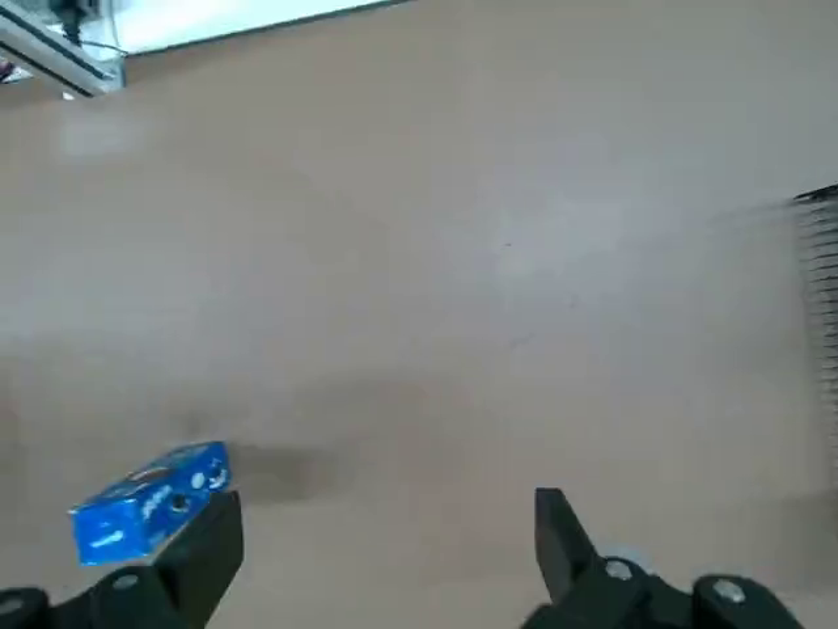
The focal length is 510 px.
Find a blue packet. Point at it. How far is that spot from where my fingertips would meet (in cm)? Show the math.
Where the fingertips would meet: pixel (392, 494), depth: about 15.6 cm
Blue packet: pixel (135, 514), depth: about 44.4 cm
Ahead = object depth - fingertip depth = 44.4 - 15.6 = 28.8 cm
Right of the fingertips: about -24.4 cm
Down from the fingertips: about 12.0 cm
Total distance = sqrt(ahead^2 + right^2 + down^2) = sqrt(28.8^2 + (-24.4)^2 + 12.0^2) = 39.6 cm
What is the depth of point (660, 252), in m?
0.576
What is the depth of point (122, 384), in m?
0.620
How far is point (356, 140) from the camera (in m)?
0.594
